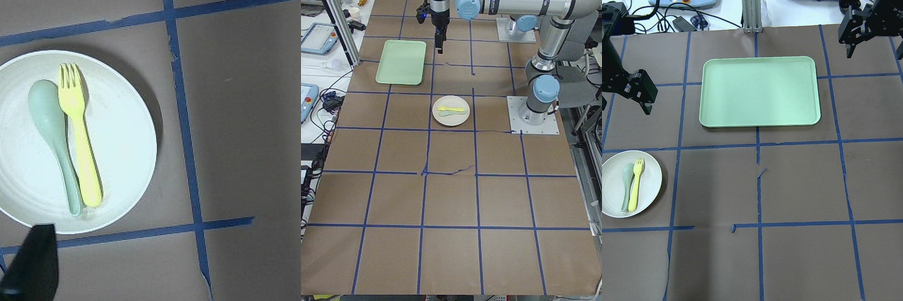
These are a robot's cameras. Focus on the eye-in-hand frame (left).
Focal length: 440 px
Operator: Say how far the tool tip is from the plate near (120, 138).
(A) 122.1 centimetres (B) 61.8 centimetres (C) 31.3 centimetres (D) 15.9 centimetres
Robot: C
